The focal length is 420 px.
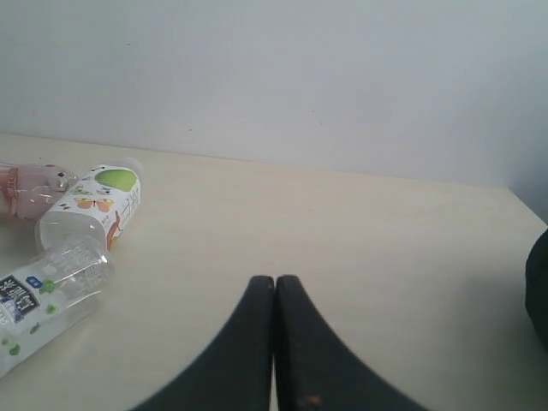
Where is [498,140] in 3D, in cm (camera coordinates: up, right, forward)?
(7.8, 36.4, 68.7)

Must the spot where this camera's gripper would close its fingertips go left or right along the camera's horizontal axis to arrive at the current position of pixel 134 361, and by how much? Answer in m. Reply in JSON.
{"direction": "left", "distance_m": 0.111}

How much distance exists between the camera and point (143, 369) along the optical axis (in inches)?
13.06

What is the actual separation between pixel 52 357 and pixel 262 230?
0.27 meters

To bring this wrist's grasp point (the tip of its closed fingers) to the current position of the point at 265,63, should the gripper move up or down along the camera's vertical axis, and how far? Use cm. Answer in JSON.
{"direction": "up", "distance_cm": 22.1}

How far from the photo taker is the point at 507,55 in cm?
61.7

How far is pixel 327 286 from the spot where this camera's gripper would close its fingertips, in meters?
0.34

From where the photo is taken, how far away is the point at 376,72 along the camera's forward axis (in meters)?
0.63

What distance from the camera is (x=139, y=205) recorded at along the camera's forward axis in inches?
21.47

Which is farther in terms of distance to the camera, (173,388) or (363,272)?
(363,272)

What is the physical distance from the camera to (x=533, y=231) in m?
0.61

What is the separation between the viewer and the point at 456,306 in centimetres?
44.5

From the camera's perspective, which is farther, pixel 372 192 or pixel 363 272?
pixel 372 192

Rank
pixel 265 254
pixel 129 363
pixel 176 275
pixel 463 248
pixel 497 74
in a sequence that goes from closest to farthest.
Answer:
1. pixel 129 363
2. pixel 176 275
3. pixel 265 254
4. pixel 463 248
5. pixel 497 74

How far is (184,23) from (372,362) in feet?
1.64

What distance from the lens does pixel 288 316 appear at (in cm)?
9.2

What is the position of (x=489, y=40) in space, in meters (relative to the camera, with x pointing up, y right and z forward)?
(0.212, 0.308, 0.606)

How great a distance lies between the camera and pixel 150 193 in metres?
0.58

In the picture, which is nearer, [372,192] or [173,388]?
[173,388]

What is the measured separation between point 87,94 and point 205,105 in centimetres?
18.2

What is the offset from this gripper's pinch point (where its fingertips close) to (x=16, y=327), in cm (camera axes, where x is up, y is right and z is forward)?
(-5.9, -17.4, 16.7)

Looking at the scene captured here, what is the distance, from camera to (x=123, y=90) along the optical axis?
0.66 m

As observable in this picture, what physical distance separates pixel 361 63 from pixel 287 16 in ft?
0.42

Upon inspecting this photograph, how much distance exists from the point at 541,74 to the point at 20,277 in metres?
0.70

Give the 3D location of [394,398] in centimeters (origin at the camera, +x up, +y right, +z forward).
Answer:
(-3.1, 1.8, 6.3)

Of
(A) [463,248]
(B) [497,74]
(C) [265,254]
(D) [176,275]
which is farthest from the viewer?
(B) [497,74]

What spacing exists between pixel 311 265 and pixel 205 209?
0.546 ft
